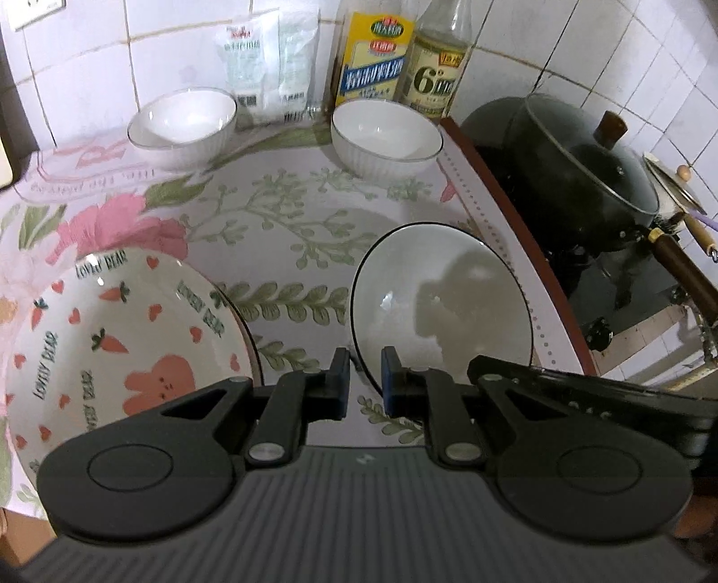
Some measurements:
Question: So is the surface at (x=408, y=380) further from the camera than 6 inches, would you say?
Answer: no

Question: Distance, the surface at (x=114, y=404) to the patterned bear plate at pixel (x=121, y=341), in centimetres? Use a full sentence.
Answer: In the real scene, the surface at (x=114, y=404) and the patterned bear plate at pixel (x=121, y=341) are separated by 4.8 centimetres, point to point.

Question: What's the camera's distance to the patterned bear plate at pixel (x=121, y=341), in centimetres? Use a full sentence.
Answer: The camera sees the patterned bear plate at pixel (x=121, y=341) at a depth of 19.4 centimetres.

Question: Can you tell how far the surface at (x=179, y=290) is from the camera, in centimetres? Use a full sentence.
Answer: Seen from the camera, the surface at (x=179, y=290) lies at a depth of 21.1 centimetres.

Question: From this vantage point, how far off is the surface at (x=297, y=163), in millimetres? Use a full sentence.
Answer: The estimated depth of the surface at (x=297, y=163) from the camera is 357 millimetres.

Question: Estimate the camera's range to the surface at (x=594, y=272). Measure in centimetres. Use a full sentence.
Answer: The distance between the lens and the surface at (x=594, y=272) is 46.8 centimetres.

